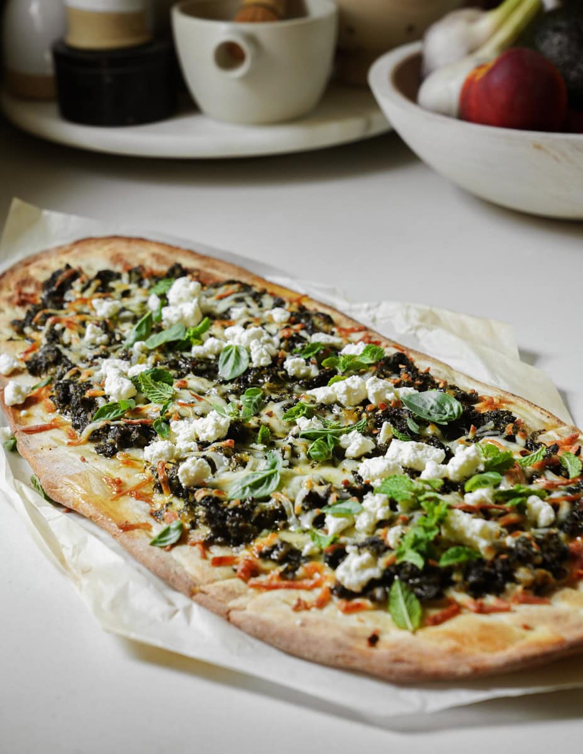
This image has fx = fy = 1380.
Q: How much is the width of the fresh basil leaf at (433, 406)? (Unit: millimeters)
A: about 15 millimeters
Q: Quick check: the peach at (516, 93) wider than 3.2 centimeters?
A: yes
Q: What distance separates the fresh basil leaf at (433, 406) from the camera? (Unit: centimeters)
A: about 65.9 centimeters
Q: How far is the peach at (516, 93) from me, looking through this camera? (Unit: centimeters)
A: about 84.3 centimeters
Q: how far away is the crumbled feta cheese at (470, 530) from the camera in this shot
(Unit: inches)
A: about 23.1 inches
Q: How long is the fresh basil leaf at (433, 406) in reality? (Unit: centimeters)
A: about 3.0 centimeters
